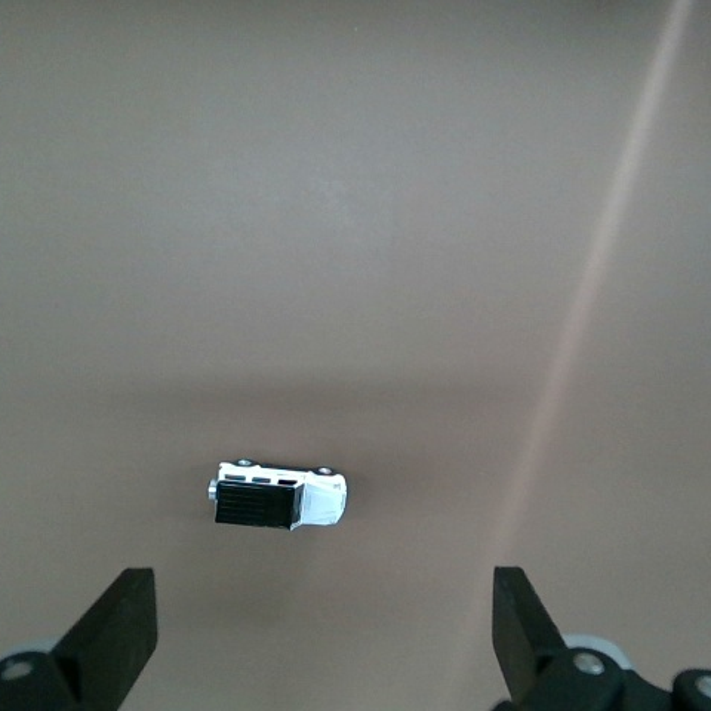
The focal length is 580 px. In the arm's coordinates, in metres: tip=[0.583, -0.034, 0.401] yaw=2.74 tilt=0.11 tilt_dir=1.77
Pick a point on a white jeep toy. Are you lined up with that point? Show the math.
White jeep toy: pixel (254, 495)
Spot straight below the gripper: (325, 352)
Gap right in the image ≈ -0.071 m
Gap up in the image ≈ -0.127 m
Image right, in the arm's axes = (cos(yaw), sin(yaw)) = (cos(2.74), sin(2.74)) = (-0.920, 0.391)
Image up, in the arm's axes = (-sin(yaw), cos(yaw)) = (-0.391, -0.920)
Move = gap right × image right + gap up × image up = -0.071 × (-0.920, 0.391) + (-0.127) × (-0.391, -0.920) = (0.115, 0.089) m
Target = tip + move = (0.583, -0.034) + (0.115, 0.089) = (0.698, 0.055) m
Length of the move = √(0.115² + 0.089²) = 0.145 m
Lined up (within 0.02 m)? 0.145 ≥ 0.02, so no
